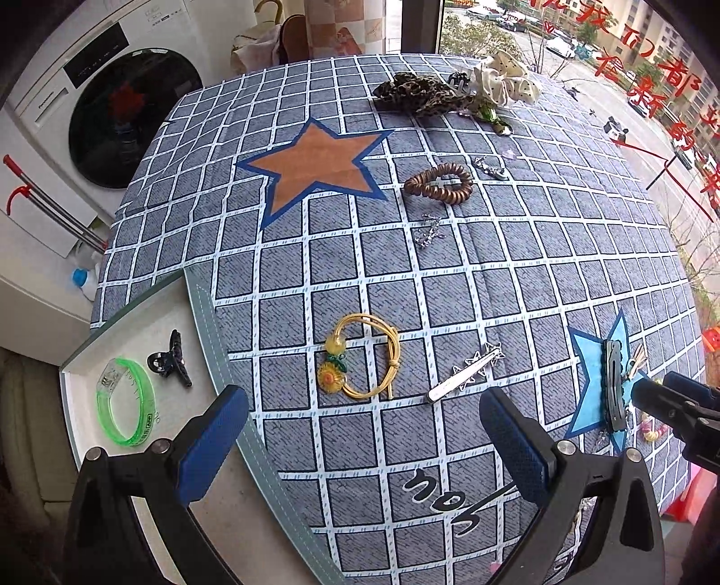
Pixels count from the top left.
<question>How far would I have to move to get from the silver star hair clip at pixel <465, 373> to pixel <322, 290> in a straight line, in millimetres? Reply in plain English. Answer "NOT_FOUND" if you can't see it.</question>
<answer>~114 mm</answer>
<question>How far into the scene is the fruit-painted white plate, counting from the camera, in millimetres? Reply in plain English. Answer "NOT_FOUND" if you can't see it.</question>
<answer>NOT_FOUND</answer>
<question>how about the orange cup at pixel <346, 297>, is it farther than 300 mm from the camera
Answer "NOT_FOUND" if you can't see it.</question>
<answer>NOT_FOUND</answer>
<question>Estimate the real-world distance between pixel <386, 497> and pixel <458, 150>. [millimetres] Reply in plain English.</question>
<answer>Close to 310 mm.</answer>
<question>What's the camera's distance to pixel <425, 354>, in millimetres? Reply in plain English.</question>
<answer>I'd say 180 mm.</answer>
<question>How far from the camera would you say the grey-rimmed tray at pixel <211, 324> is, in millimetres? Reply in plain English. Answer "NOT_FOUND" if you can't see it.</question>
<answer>Roughly 177 mm.</answer>
